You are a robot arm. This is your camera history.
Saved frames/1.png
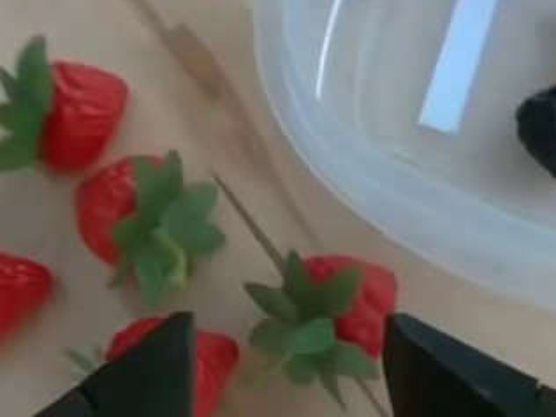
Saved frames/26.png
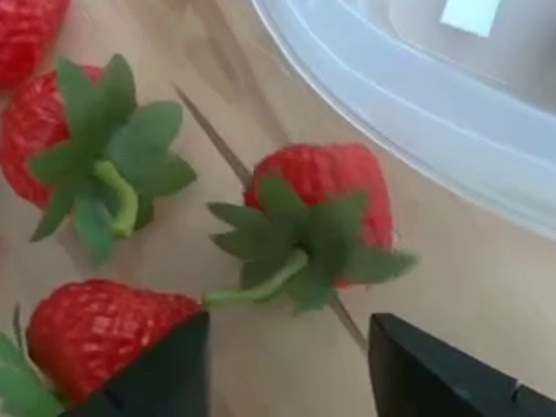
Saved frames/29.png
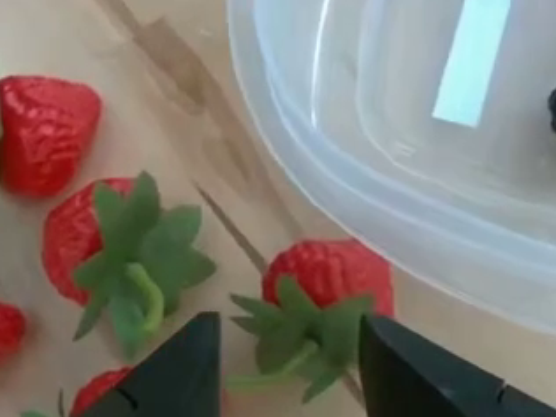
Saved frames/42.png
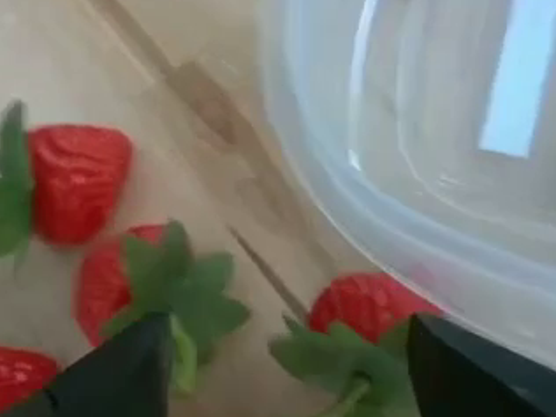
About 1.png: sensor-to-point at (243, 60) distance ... 19.3 cm.
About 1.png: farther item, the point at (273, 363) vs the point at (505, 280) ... The point at (273, 363).
